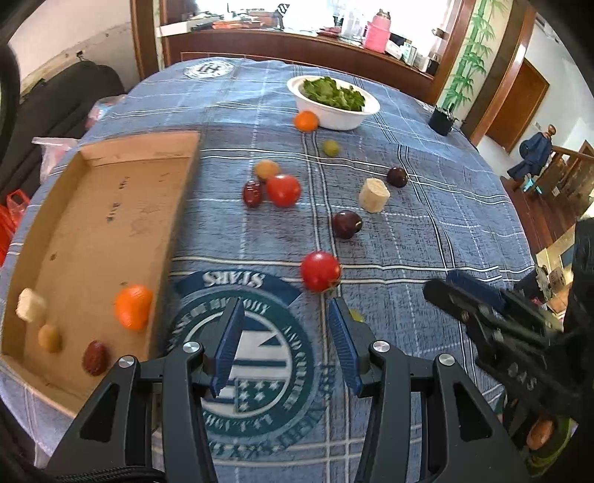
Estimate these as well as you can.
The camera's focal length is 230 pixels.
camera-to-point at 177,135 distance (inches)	9
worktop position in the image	427,230
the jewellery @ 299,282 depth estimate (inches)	jewellery not found
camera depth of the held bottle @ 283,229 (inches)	not found
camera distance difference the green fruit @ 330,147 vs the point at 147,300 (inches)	5
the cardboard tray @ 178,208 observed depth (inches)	7
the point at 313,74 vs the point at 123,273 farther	point at 313,74
